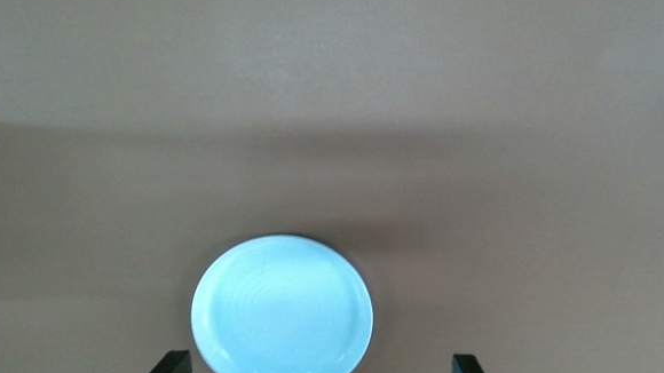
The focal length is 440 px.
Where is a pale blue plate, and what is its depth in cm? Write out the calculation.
Position in the image: (282, 317)
Edges: (191, 316), (372, 316)
Size in the image = 372 - 191 = 181 px
Actual size ≈ 18.4 cm
Depth = focal length · actual size / size in the image = 440 · 18.4 / 181 = 44.7 cm
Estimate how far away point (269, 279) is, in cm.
45.1
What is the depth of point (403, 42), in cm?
40.8
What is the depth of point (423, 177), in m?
0.438
